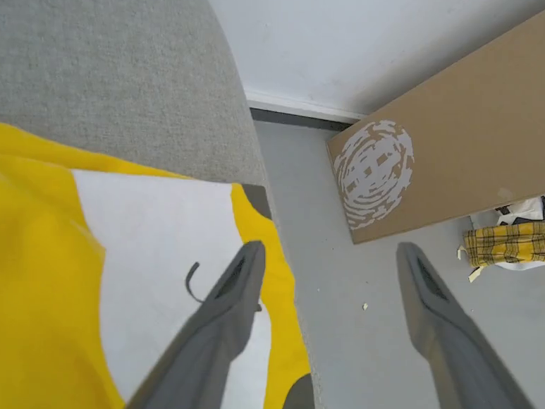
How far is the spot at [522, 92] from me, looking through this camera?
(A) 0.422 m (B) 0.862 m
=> A
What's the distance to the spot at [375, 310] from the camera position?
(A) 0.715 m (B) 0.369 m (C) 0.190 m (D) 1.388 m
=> A
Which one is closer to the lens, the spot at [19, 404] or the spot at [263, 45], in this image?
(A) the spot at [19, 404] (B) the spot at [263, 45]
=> A
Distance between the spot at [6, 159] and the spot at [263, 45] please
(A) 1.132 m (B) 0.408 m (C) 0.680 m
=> B
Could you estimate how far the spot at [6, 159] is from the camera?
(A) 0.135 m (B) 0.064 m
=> A
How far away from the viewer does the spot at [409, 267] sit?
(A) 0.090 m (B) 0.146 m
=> A
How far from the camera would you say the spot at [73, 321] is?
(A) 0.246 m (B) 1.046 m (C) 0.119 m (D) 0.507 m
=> C
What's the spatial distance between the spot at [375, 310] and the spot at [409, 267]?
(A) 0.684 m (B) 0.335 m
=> A
